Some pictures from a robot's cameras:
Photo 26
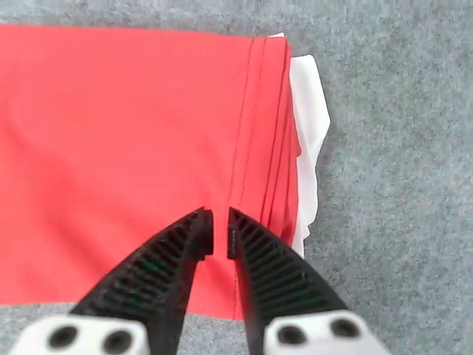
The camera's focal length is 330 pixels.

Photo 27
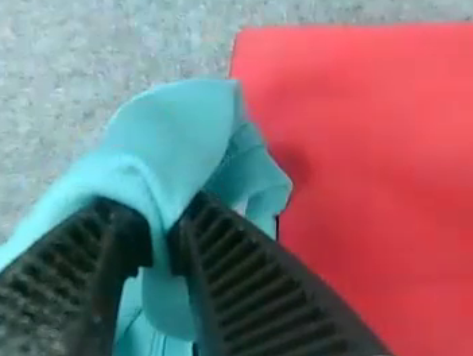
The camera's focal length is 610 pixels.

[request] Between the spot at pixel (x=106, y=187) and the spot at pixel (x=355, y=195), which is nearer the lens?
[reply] The spot at pixel (x=106, y=187).
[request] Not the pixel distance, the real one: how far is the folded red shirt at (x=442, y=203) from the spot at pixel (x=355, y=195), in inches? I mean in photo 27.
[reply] 1.1 inches.
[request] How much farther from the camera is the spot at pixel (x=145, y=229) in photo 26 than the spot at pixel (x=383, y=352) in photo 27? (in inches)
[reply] 3.2 inches.
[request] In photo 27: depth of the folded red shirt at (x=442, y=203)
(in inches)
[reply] 8.1 inches.
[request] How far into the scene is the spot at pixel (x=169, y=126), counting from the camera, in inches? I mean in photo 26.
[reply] 7.1 inches.
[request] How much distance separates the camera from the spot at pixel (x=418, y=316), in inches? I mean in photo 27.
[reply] 7.7 inches.
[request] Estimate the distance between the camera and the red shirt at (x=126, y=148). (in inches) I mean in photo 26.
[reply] 7.1 inches.
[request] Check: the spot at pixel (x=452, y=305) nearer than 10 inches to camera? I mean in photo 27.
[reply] Yes.
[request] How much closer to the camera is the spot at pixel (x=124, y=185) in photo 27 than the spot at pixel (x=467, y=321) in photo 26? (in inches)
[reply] 4.4 inches.
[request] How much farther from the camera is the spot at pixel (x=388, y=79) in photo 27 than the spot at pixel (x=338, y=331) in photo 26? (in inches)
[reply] 5.5 inches.
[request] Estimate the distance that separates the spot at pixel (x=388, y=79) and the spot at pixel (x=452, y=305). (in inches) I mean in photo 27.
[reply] 3.0 inches.
